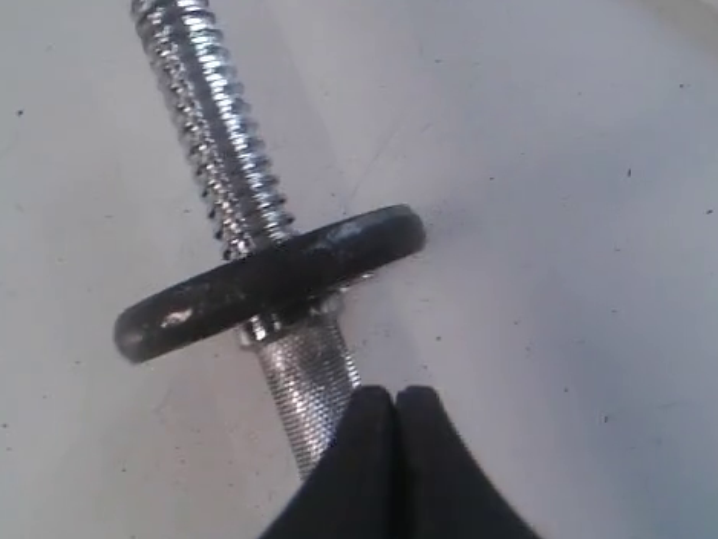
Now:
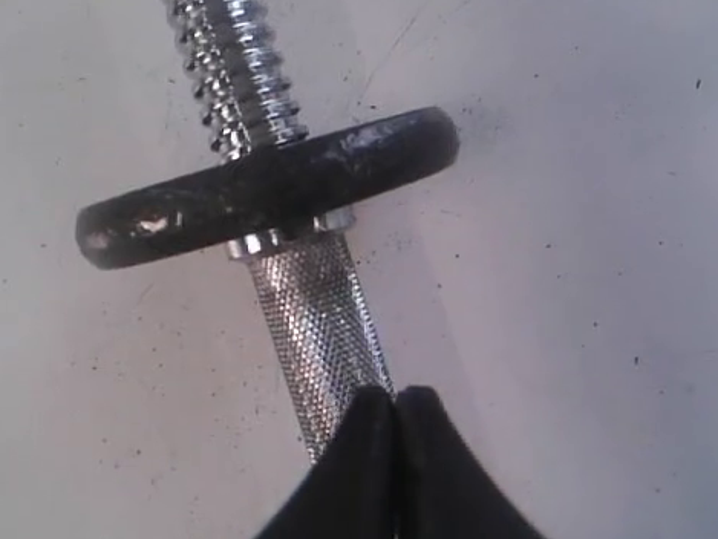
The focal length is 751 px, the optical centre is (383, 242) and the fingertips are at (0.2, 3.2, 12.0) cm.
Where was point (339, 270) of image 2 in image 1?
[333, 349]
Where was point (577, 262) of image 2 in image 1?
[542, 334]
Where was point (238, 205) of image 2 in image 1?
[247, 292]
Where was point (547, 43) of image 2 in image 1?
[497, 151]
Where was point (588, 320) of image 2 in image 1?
[557, 386]
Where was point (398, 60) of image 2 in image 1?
[375, 175]
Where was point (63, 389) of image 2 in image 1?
[96, 491]
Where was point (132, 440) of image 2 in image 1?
[158, 535]
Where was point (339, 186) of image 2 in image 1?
[327, 271]
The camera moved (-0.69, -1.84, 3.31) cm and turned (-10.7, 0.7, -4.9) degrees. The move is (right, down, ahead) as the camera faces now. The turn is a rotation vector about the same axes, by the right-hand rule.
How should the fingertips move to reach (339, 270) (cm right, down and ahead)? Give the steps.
Same point in image 1: (333, 349)
Lens distortion: small
With the camera's turn undone = (333, 349) rotated by (10.7, -0.7, 4.9) degrees = (321, 203)
Parallax in y = 203 − 270 = -67 px
Pixels from centre = 203 − 242 = -39 px
Depth = (focal length × move down − pixels from centre × move ahead) ÷ parallax = (751 × (-1.84) − (-39) × 3.31) ÷ (-67) = (-1381.84 − (-129.09)) ÷ (-67) = -1252.75 ÷ (-67) = 18.7 cm
Right of the camera = (x − centre x) × depth ÷ focal length = (339 − 383) × 18.7 ÷ 751 = -1.1 cm
Down from the camera = (y − centre y) × depth ÷ focal length = (270 − 242) × 18.7 ÷ 751 = 0.7 cm
Offset = (right, down, depth) − fingertips = (-1.1, 0.7, 18.7) − (0.2, 3.2, 12.0) = (-1.3, -2.5, 6.7) cm
Would closing now pinch that exact spot? no
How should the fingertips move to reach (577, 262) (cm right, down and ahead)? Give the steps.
Same point in image 1: (542, 334)
Lens distortion: small
With the camera's turn undone = (542, 334) rotated by (10.7, -0.7, 4.9) degrees = (529, 206)
Parallax in y = 206 − 262 = -56 px
Pixels from centre = 206 − 242 = -36 px
Depth = (focal length × move down − pixels from centre × move ahead) ÷ parallax = (751 × (-1.84) − (-36) × 3.31) ÷ (-56) = (-1381.84 − (-119.16)) ÷ (-56) = -1262.68 ÷ (-56) = 22.5 cm
Right of the camera = (x − centre x) × depth ÷ focal length = (577 − 383) × 22.5 ÷ 751 = 5.8 cm
Down from the camera = (y − centre y) × depth ÷ focal length = (262 − 242) × 22.5 ÷ 751 = 0.6 cm
Offset = (right, down, depth) − fingertips = (5.8, 0.6, 22.5) − (0.2, 3.2, 12.0) = (5.6, -2.6, 10.5) cm
Would closing now pinch that exact spot? no
